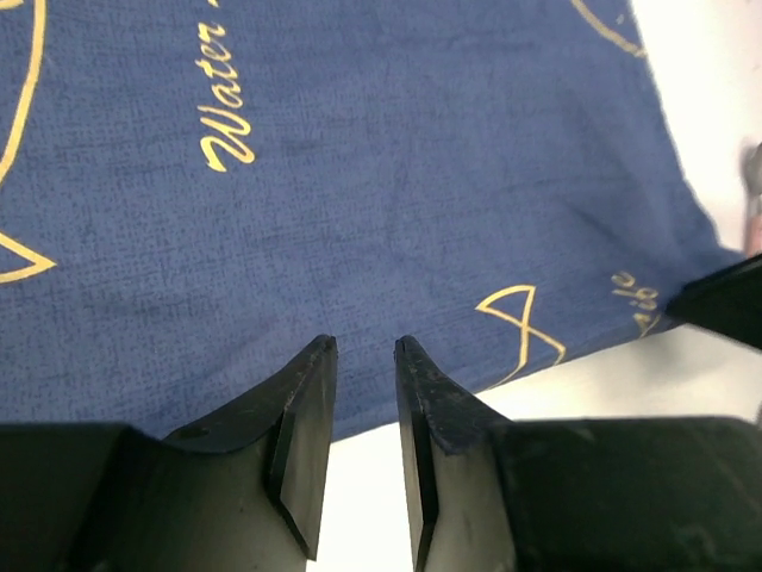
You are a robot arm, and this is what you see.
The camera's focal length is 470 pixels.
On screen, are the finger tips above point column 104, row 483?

yes

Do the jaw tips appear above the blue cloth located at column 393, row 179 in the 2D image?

no

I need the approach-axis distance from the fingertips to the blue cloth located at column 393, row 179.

5 in

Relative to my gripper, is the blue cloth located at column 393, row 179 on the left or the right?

right

